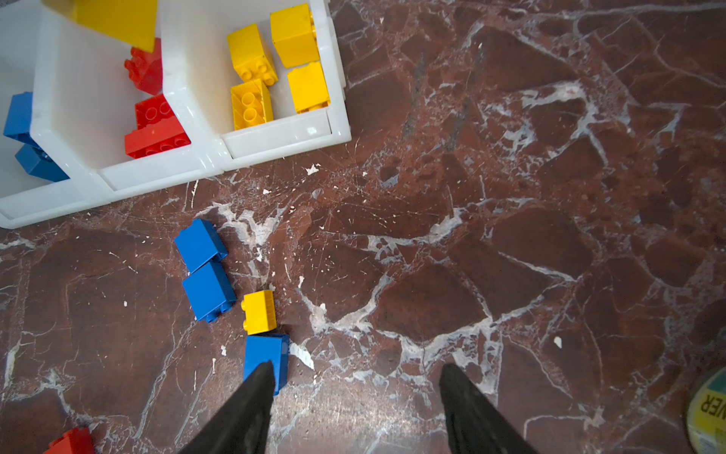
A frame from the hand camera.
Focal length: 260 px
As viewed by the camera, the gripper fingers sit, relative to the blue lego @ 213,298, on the right.
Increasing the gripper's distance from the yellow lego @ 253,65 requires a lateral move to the right.
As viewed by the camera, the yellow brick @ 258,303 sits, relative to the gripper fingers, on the left.
